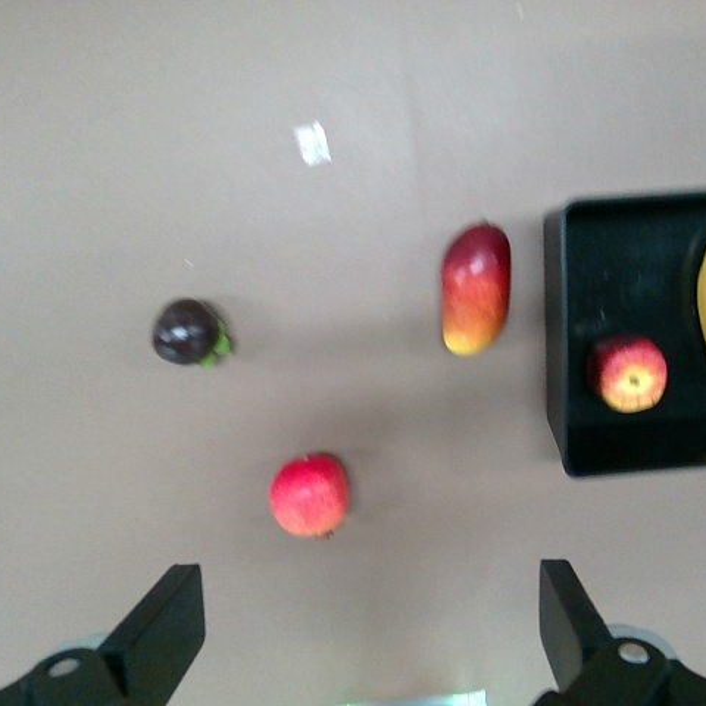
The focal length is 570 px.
(1) Is the apple at (x=627, y=366) more than 3 cm wide, edge to edge?
Solution: Yes.
(2) How far is the apple at (x=627, y=366) from where the picture was taken? Use cm.
Solution: 51.2 cm.
